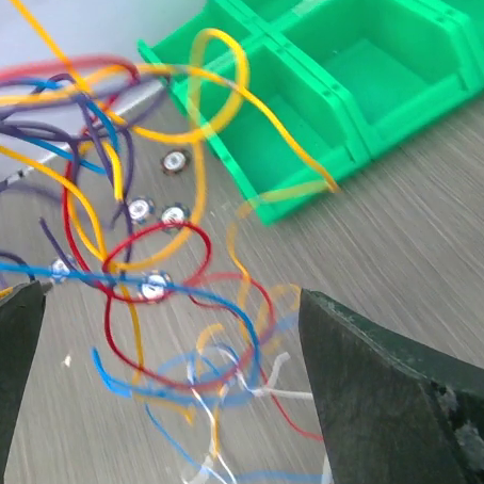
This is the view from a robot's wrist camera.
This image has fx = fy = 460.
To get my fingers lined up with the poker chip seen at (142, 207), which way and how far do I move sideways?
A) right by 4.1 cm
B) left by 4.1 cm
B
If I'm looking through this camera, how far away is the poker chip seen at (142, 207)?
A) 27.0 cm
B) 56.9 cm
B
